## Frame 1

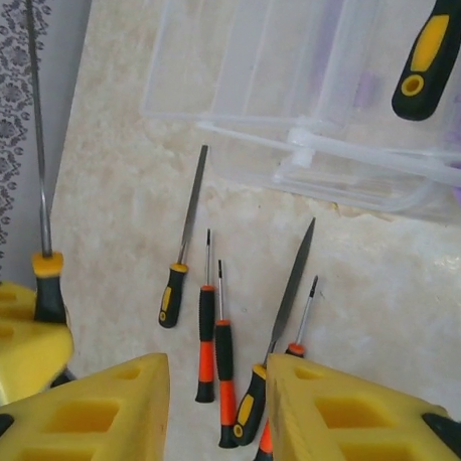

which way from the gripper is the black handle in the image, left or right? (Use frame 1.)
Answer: Right.
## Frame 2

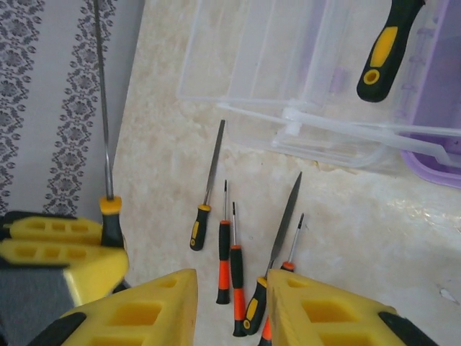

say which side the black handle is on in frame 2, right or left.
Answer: Right.
